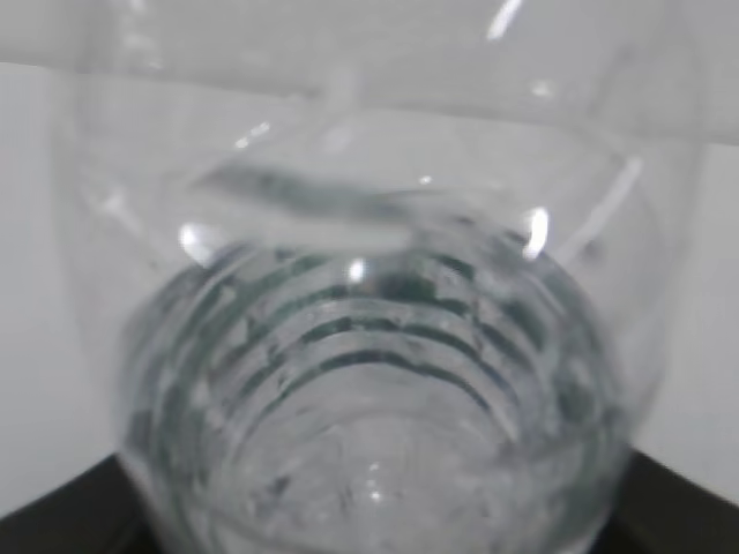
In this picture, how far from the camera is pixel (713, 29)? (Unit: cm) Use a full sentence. From where the picture was taken, pixel (713, 29) is about 38.2 centimetres away.
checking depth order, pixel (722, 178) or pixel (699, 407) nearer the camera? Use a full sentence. In the depth comparison of pixel (722, 178) and pixel (699, 407), the closer one is pixel (699, 407).
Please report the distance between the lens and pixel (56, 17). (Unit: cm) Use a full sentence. Pixel (56, 17) is at a depth of 43.8 centimetres.
